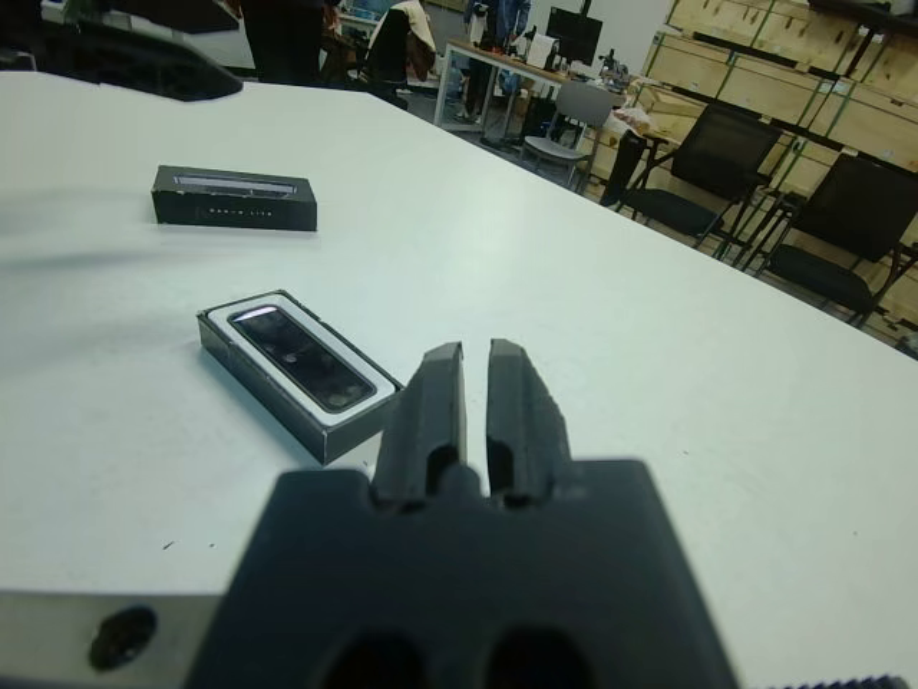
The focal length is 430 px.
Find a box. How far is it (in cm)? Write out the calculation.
Position in the image: (320, 386)
Opposite edges: (260, 401), (332, 328)
Span in pixels = sqrt((332 - 260)**2 + (401 - 328)**2) = 103 px
Real span ~ 5.2 cm
Distance = focal length * real span / span in pixels = 430 * 5.2 / 103 = 21.7 cm
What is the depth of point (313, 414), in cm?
18.8
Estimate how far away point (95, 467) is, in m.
0.168
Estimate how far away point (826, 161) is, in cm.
208.3
